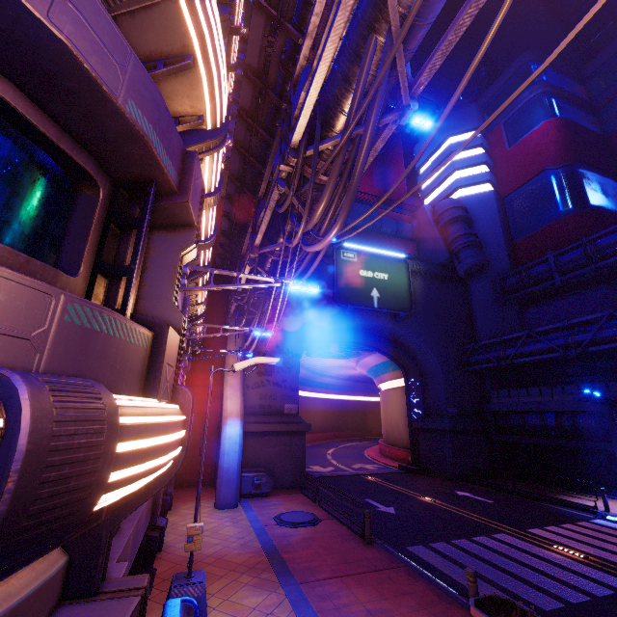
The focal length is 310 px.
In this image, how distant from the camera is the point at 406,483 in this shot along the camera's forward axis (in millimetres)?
22766

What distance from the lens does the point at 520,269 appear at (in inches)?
1081

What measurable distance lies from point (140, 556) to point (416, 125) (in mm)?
52687

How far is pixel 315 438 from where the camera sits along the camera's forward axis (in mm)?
55312

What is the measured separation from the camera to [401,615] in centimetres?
748

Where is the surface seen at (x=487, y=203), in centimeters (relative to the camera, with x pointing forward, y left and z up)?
(3272, -1897, 1109)

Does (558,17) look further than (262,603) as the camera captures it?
Yes

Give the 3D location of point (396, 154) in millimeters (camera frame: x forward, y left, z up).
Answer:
(44906, -12840, 22383)

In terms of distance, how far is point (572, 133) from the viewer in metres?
28.7

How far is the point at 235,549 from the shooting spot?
11008 mm

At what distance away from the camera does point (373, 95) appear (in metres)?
5.55

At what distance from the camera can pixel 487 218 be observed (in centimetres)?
3225

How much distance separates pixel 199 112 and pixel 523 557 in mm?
16368

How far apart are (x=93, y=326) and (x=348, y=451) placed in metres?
44.3

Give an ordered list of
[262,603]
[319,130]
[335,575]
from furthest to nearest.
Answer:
[335,575] > [262,603] > [319,130]

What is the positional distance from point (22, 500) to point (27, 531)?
0.59ft

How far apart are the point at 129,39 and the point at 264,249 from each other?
8464mm

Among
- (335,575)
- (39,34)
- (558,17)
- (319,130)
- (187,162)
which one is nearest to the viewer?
(39,34)

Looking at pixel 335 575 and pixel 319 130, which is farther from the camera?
pixel 335 575

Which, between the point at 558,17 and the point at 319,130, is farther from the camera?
the point at 558,17

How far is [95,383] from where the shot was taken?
1839 millimetres

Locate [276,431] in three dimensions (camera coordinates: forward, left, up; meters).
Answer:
(20.53, 2.15, -8.18)

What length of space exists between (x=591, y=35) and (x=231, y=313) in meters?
65.6
